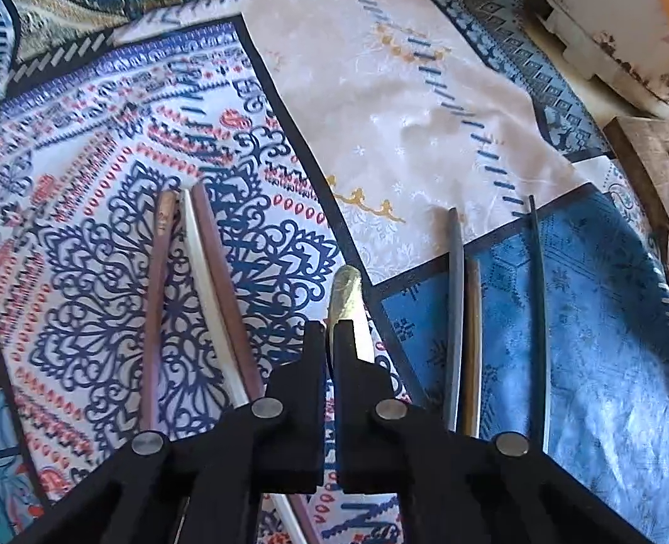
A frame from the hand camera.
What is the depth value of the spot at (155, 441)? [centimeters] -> 6.8 centimeters
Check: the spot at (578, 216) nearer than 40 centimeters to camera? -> Yes
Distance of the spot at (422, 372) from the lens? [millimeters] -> 162 millimeters
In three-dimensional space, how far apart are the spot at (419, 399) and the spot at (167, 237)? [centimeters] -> 12.9 centimeters
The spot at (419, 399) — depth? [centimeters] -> 15.8 centimeters
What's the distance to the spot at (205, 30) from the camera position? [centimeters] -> 20.0 centimeters
